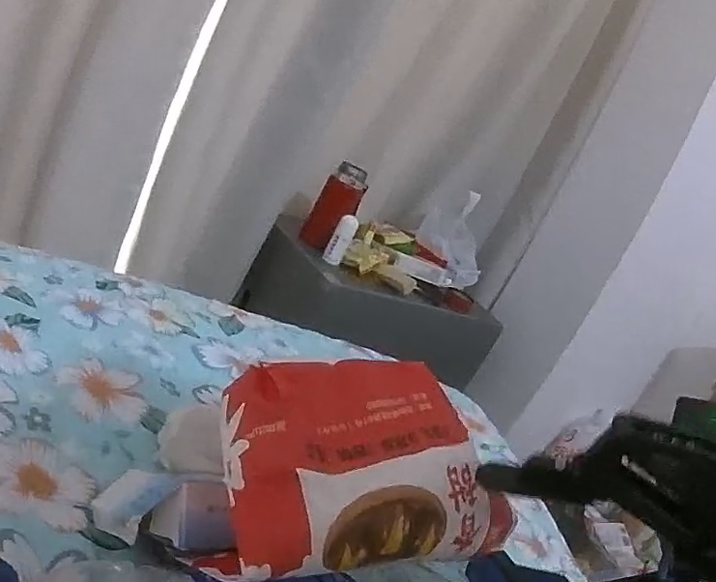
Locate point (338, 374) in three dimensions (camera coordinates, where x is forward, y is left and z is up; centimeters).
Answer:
(27.7, 0.9, -3.9)

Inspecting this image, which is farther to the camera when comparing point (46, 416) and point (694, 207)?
point (694, 207)

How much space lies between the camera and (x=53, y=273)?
47.2 centimetres

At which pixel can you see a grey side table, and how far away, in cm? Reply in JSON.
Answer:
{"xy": [397, 309], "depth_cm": 121.2}

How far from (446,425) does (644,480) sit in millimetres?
103

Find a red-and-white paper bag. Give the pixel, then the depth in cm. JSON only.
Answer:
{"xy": [340, 464], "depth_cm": 23.3}

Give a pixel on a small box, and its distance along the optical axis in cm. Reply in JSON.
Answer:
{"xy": [196, 513], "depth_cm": 22.6}

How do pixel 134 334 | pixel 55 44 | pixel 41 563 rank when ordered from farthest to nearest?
1. pixel 55 44
2. pixel 134 334
3. pixel 41 563

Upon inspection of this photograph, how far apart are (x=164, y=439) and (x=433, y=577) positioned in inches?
7.68

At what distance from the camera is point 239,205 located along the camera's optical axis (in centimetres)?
120.1

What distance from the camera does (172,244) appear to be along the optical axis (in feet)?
3.73

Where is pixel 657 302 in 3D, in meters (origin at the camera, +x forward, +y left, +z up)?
(1.529, -0.847, 0.006)

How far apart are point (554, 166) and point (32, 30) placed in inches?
51.25

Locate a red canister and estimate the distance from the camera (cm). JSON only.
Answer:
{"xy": [334, 202], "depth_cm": 122.8}

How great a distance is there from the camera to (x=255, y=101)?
3.678 ft

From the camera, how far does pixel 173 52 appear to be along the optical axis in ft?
3.20

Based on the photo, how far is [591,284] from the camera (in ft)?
4.63

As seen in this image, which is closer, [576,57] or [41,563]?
[41,563]

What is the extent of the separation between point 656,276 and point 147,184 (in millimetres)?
1264

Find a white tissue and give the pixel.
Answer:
(190, 435)

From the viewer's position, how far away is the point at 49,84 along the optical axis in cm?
92.7

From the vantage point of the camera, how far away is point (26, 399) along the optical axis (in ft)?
1.03
